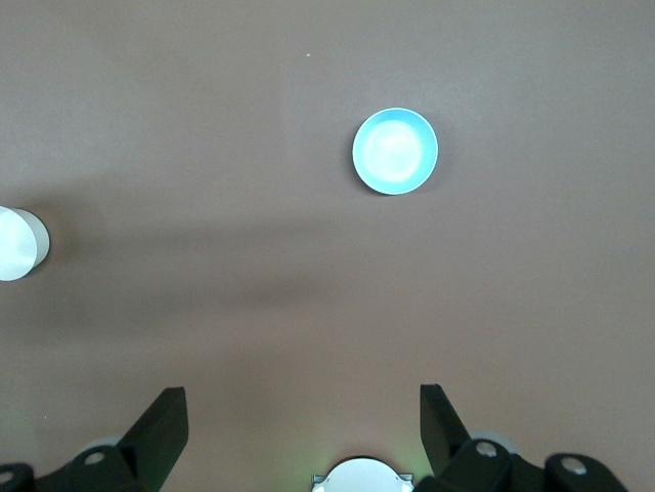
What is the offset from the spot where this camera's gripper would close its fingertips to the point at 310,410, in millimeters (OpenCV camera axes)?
(-24, 234, 550)

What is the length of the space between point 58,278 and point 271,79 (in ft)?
1.626

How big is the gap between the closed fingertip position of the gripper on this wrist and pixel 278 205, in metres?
0.492

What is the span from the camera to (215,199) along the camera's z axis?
2.085 feet

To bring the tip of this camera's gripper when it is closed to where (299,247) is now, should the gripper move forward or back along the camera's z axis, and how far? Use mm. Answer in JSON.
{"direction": "forward", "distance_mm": 483}

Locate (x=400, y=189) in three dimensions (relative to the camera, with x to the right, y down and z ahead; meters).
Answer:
(0.107, -0.089, 0.602)

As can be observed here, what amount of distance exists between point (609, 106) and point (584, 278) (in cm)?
26.5

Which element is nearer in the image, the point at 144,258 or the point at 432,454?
the point at 432,454

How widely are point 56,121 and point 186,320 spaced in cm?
37.8

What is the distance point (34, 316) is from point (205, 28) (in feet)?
1.879

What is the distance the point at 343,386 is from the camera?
70.0cm

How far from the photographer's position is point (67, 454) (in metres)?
0.758

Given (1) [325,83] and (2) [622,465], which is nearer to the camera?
(1) [325,83]

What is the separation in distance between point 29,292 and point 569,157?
921mm

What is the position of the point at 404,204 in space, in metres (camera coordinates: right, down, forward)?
(0.118, -0.068, 0.625)

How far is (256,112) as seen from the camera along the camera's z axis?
60.2cm

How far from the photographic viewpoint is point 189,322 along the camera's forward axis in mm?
685

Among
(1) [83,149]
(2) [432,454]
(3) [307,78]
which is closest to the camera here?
(2) [432,454]

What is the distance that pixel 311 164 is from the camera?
617 millimetres

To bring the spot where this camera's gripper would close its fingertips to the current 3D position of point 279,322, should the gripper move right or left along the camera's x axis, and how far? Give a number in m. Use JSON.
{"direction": "left", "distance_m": 0.075}

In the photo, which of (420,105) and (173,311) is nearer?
(420,105)

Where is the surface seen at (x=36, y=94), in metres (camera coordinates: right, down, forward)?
(-0.458, -0.238, 0.611)

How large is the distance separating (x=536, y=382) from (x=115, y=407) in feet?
2.502

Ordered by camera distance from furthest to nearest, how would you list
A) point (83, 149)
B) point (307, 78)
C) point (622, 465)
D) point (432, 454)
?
point (622, 465) > point (83, 149) > point (307, 78) > point (432, 454)

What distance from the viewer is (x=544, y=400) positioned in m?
0.688

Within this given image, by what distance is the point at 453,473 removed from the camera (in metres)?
0.095

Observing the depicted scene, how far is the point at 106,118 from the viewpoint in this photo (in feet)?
2.015
